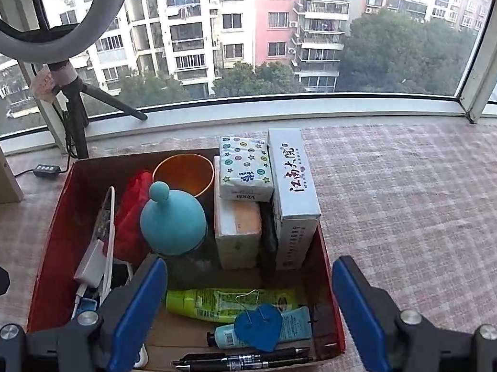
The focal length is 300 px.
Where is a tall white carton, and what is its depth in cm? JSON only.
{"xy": [296, 205], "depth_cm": 25.8}
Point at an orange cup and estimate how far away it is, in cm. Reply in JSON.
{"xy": [187, 172], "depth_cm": 35.9}
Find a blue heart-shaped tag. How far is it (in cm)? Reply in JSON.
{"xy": [259, 327], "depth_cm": 27.5}
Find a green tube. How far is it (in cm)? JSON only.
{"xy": [205, 304], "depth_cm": 29.6}
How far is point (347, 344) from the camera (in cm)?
28.4
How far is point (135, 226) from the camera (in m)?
0.274
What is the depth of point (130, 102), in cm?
49.0
